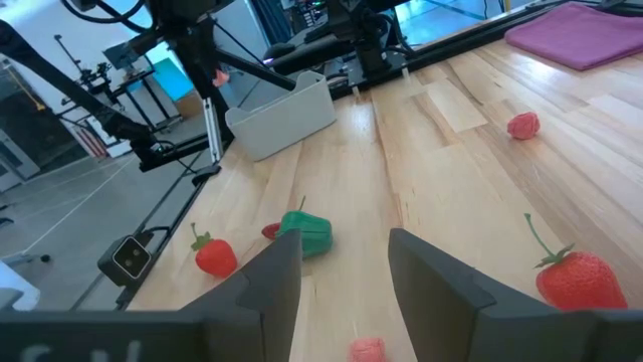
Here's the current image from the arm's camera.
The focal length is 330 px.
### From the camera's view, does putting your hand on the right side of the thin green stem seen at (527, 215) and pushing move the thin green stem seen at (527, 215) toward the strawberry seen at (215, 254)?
yes

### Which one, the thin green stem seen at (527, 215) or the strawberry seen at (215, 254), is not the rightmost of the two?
the strawberry

